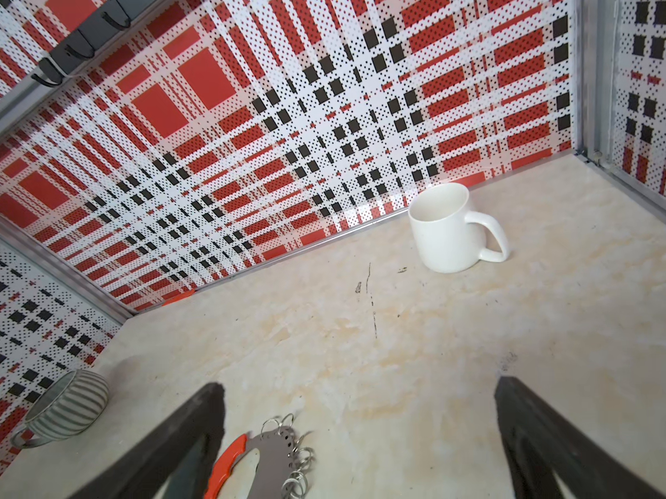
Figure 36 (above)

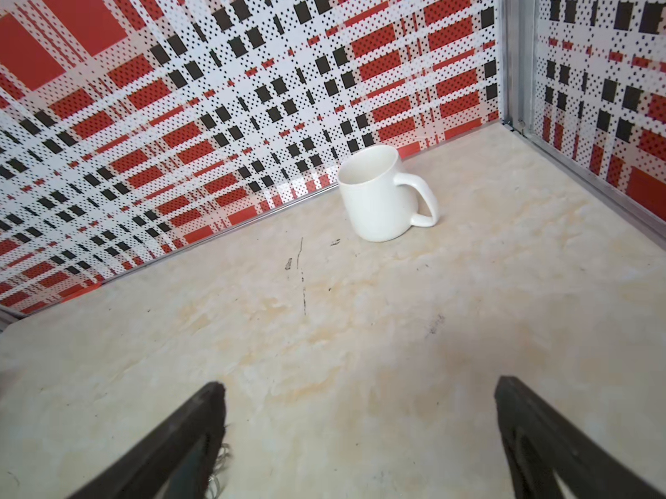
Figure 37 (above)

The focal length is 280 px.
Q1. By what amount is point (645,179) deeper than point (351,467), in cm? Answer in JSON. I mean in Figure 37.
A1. {"estimate_cm": 5.6}

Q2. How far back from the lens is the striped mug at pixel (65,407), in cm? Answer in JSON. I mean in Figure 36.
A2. {"estimate_cm": 52.5}

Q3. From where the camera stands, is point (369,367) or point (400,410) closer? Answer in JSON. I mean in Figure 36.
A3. {"estimate": "point (400,410)"}

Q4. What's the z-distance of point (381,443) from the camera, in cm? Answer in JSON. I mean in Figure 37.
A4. {"estimate_cm": 21.6}

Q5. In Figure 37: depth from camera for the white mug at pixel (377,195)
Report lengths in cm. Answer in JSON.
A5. {"estimate_cm": 31.3}

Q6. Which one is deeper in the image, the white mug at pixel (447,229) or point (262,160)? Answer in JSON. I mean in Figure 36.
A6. {"estimate": "point (262,160)"}

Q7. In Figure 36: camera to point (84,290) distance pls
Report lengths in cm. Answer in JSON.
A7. {"estimate_cm": 82.8}

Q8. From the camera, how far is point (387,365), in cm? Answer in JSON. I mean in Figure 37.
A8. {"estimate_cm": 25.3}

